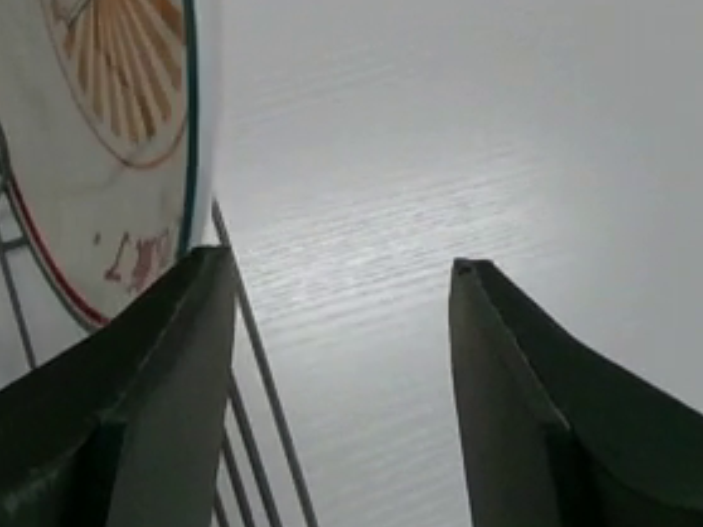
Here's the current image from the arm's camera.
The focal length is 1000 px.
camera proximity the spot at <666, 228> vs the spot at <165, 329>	The spot at <165, 329>.
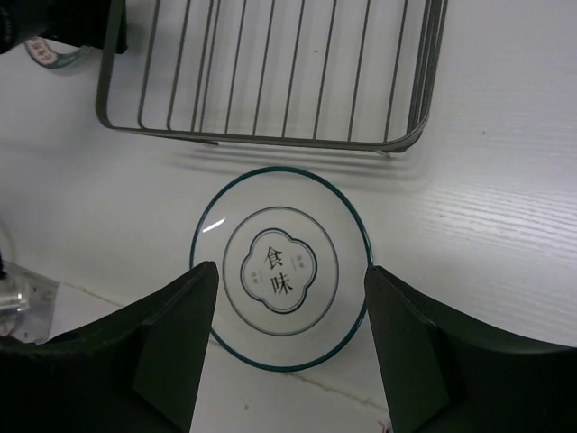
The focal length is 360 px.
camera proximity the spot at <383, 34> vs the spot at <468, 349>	The spot at <468, 349>.
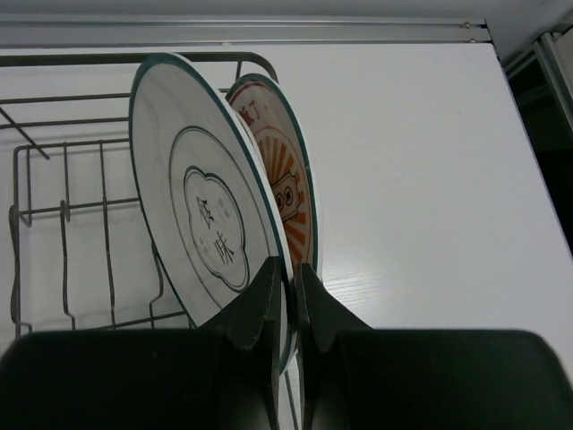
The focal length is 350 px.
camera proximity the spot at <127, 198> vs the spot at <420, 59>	The spot at <127, 198>.
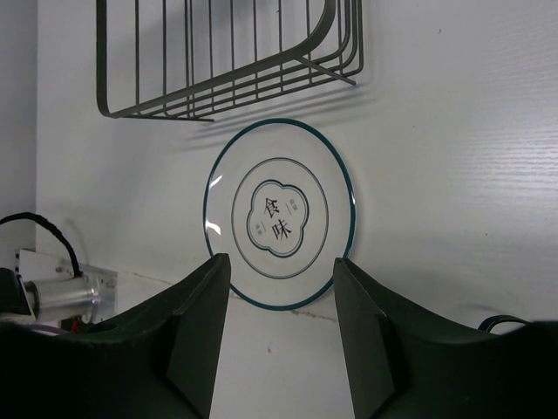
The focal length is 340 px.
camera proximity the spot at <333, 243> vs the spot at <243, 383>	The spot at <333, 243>.
